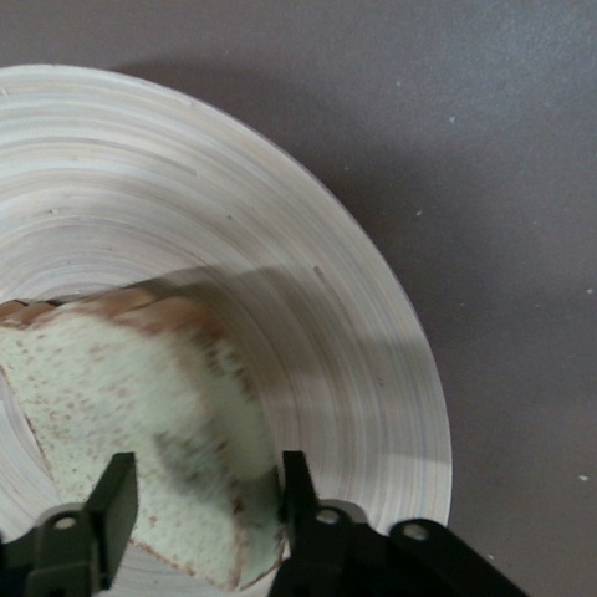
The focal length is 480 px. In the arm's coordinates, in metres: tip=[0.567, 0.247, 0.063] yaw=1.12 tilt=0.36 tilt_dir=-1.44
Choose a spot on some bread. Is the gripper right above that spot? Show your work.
Bread: pixel (121, 370)
Where the gripper would land: (207, 475)
Offset right in the image ~ -0.025 m
Offset up in the image ~ 0.039 m
Image right, in the arm's axes = (cos(yaw), sin(yaw)) = (cos(1.12), sin(1.12)) = (0.436, 0.900)
Image up, in the arm's axes = (-sin(yaw), cos(yaw)) = (-0.900, 0.436)
Move = offset right * image right + offset up * image up = -0.025 * (0.436, 0.900) + 0.039 * (-0.900, 0.436) = (-0.046, -0.005) m
Target = tip + move = (0.567, 0.247) + (-0.046, -0.005) = (0.521, 0.242) m
Length of the move = sqrt((-0.046)**2 + (-0.005)**2) = 0.046 m
Lined up (within 0.02 m)? 0.046 >= 0.02, so no
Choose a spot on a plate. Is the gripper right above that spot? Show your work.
Plate: pixel (30, 180)
Where the gripper would land: (207, 475)
Offset right in the image ~ -0.085 m
Offset up in the image ~ 0.095 m
Image right, in the arm's axes = (cos(yaw), sin(yaw)) = (cos(1.12), sin(1.12)) = (0.436, 0.900)
Image up, in the arm's axes = (-sin(yaw), cos(yaw)) = (-0.900, 0.436)
Move = offset right * image right + offset up * image up = -0.085 * (0.436, 0.900) + 0.095 * (-0.900, 0.436) = (-0.123, -0.035) m
Target = tip + move = (0.567, 0.247) + (-0.123, -0.035) = (0.444, 0.212) m
Length of the move = sqrt((-0.123)**2 + (-0.035)**2) = 0.128 m
Lined up (within 0.02 m)? 0.128 >= 0.02, so no
